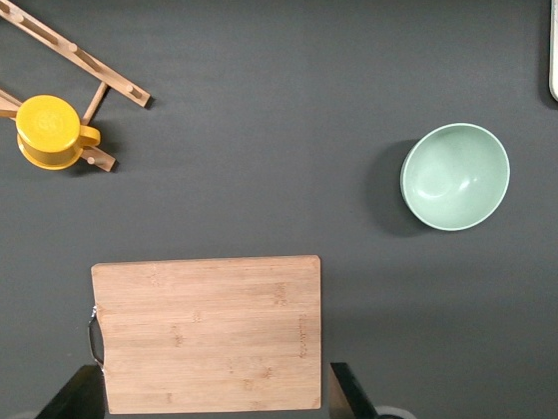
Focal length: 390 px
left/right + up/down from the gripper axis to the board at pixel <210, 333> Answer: Left: 37 millimeters, down: 108 millimeters
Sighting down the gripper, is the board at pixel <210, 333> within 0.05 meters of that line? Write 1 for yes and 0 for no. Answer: 0
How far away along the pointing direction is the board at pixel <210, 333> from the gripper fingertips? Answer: Approx. 401 millimeters
